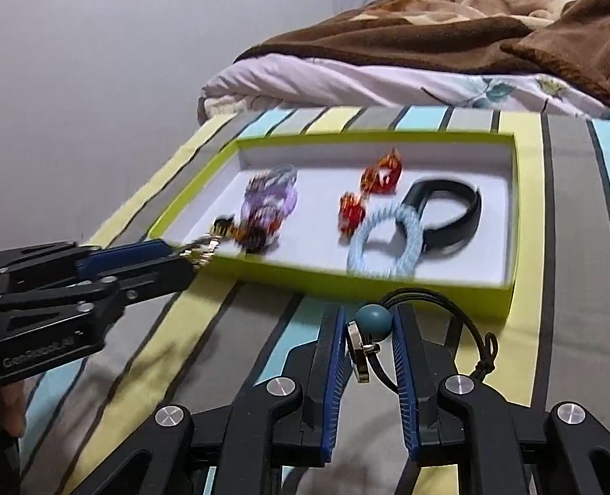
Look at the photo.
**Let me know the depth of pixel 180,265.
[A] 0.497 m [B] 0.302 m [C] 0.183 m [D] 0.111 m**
[C]

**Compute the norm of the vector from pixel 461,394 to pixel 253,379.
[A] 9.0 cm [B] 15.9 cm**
[B]

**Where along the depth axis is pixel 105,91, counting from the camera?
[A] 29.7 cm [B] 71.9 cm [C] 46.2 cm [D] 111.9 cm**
[D]

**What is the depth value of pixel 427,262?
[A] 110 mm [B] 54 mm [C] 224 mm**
[C]

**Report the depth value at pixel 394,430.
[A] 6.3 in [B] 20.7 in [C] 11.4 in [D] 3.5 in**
[A]

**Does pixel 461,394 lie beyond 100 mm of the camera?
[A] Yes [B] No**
[B]

